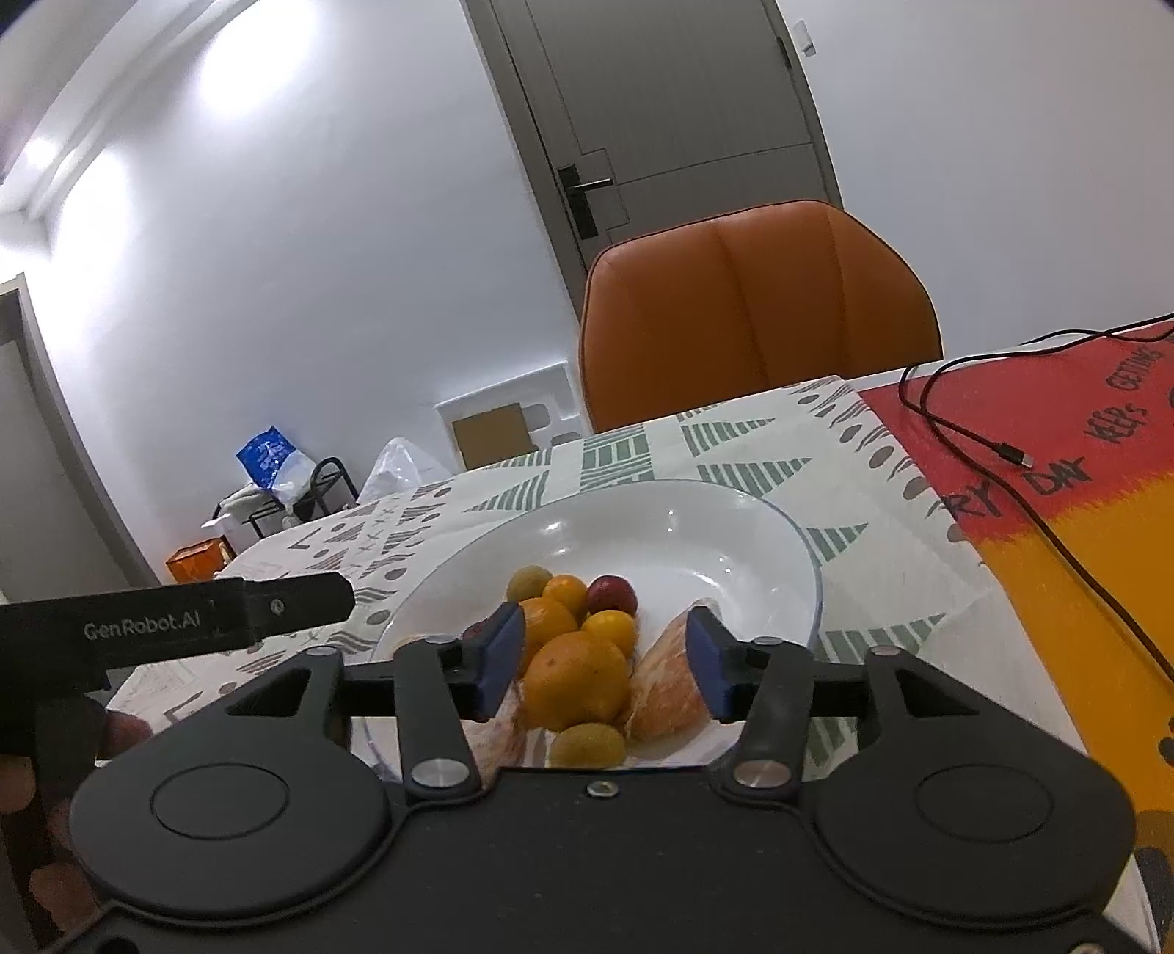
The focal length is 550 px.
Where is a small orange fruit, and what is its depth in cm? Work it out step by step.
Pixel: (613, 624)
Edge pixels: (593, 615), (636, 641)
Size in pixels = √((636 - 593)² + (641 - 615)²) = 50 px
Actual size ≈ 2.2 cm
Distance from the camera = focal length × actual size / size in pixels = 550 × 2.2 / 50 = 24.2 cm
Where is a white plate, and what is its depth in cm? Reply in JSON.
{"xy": [687, 541], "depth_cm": 27.7}
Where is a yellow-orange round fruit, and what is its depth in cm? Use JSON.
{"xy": [577, 680], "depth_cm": 19.3}
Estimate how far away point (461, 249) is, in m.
1.545
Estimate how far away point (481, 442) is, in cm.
176.7
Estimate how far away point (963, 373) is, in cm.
39.4
